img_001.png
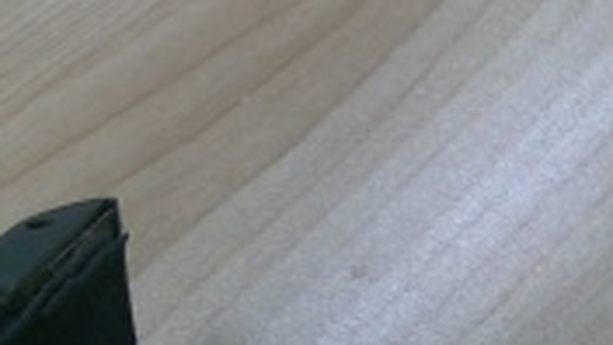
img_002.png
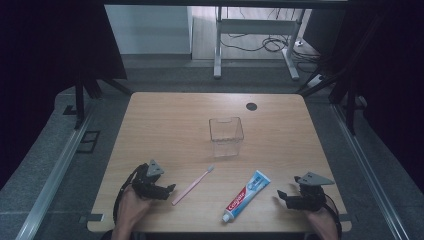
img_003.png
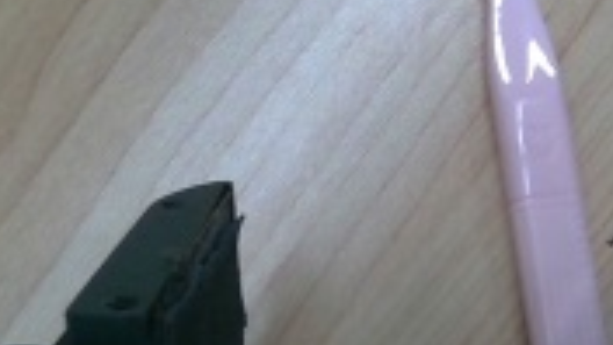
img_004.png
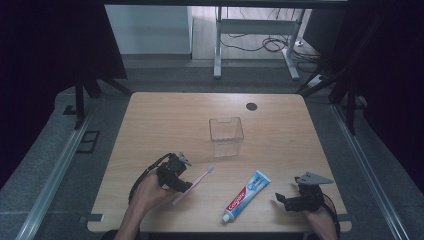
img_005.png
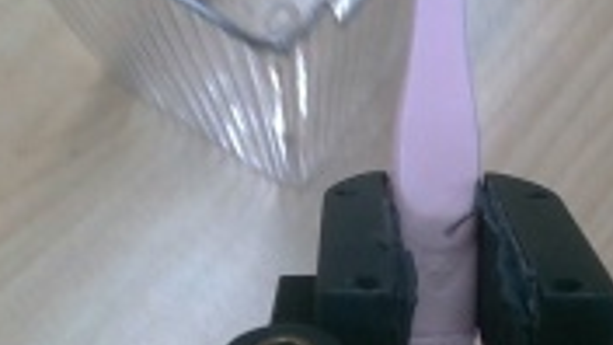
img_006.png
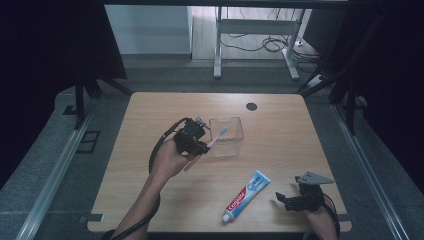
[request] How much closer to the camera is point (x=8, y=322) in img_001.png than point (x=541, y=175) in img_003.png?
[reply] 54mm.
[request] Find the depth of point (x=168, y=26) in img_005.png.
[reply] Approx. 165mm.
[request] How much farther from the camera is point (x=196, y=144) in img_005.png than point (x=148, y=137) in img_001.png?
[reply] 111mm.
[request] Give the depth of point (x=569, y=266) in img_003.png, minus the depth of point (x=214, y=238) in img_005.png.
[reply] -115mm.
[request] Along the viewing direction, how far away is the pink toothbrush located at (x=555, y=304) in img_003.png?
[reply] Approx. 127mm.
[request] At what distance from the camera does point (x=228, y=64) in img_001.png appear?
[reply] Approx. 146mm.
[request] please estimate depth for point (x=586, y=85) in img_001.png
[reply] Approx. 132mm.
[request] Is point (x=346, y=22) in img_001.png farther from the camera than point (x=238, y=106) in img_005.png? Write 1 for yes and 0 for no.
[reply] 0
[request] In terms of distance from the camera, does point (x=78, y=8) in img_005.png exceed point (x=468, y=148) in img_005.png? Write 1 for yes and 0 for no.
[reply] 1
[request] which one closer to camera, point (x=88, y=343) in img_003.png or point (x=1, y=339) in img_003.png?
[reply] Point (x=88, y=343) in img_003.png.
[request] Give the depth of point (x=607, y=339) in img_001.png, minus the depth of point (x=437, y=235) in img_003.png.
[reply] -23mm.
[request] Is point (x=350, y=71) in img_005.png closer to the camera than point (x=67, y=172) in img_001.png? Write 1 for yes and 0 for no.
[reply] 0
